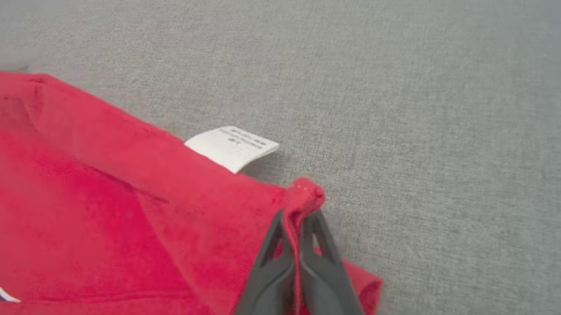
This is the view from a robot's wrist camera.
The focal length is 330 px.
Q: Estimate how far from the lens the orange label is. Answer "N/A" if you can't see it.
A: N/A
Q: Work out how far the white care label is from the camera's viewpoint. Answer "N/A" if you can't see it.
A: 145 millimetres
